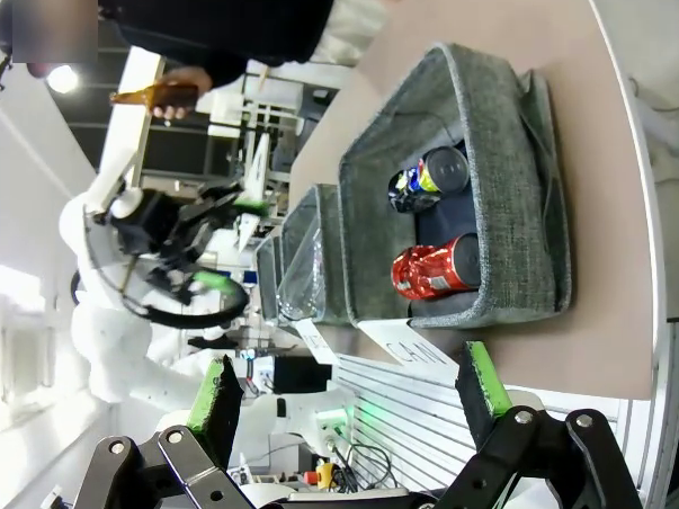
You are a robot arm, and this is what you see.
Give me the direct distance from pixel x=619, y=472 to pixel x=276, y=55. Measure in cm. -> 89.8 cm
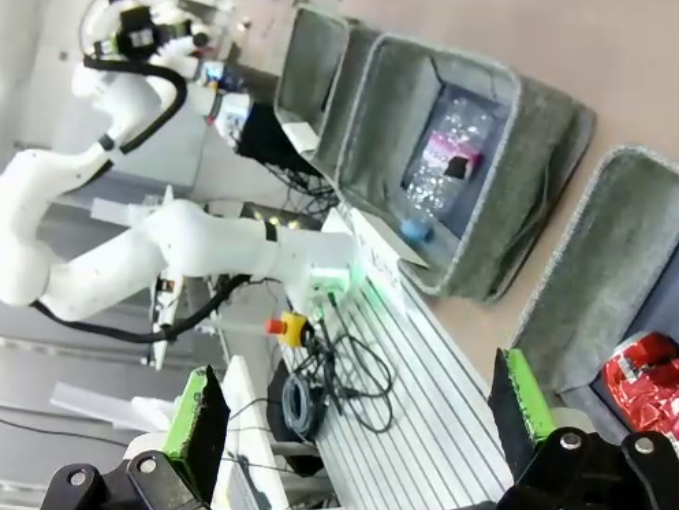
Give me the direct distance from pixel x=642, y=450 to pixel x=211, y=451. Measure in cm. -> 10.3 cm
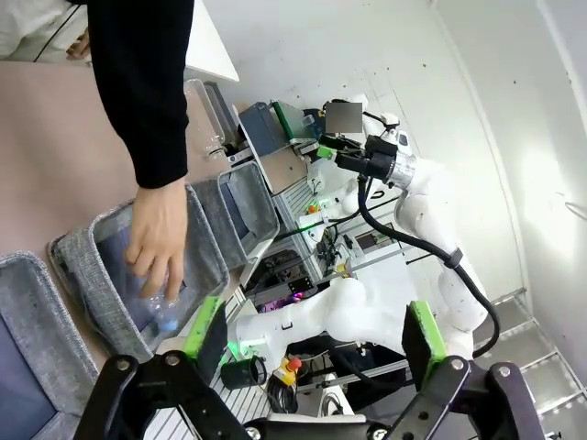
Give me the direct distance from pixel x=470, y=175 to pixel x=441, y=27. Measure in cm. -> 184.4 cm
